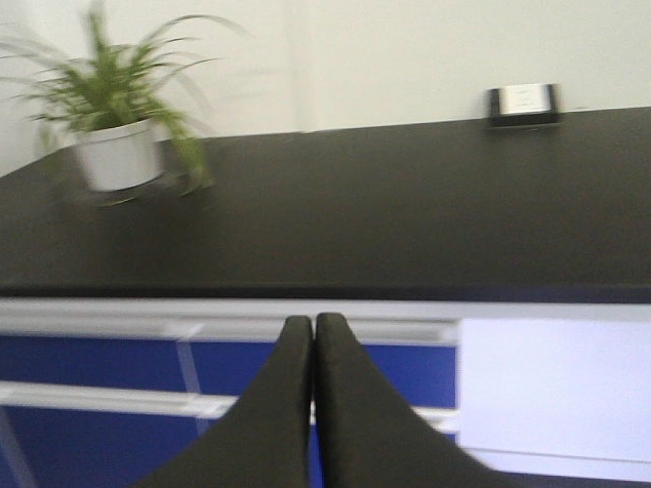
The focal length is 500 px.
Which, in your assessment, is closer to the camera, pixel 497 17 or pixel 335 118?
pixel 497 17

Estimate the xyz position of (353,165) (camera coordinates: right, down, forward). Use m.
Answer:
(0.054, -0.153, 0.981)

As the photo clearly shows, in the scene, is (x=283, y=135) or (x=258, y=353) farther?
(x=283, y=135)

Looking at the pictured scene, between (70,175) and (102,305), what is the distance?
22.61 inches

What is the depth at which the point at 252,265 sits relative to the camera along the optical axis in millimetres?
680

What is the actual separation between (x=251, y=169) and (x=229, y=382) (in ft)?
1.53

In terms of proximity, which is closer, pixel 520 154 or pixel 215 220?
pixel 215 220

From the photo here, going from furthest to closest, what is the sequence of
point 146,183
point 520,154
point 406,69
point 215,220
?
point 406,69
point 146,183
point 520,154
point 215,220

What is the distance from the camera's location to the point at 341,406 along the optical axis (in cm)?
8.3

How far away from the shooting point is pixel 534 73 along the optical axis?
3.693 ft

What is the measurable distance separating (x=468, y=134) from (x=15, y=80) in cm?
111.2

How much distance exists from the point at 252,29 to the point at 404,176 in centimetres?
59.0

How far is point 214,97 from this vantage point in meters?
1.30

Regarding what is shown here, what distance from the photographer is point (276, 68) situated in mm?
1234

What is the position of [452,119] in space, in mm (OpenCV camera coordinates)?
(300, -295, 1199)

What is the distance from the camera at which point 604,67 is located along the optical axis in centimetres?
109.2

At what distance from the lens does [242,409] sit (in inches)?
3.11

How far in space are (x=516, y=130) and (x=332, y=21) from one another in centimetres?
48.1

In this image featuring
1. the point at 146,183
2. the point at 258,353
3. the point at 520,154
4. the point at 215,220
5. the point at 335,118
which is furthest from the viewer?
the point at 335,118

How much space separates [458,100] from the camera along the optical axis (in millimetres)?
1186

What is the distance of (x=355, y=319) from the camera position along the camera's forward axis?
0.59m

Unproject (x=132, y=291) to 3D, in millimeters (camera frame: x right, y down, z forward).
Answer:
(-241, 60, 636)

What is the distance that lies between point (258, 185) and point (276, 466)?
89.9 cm
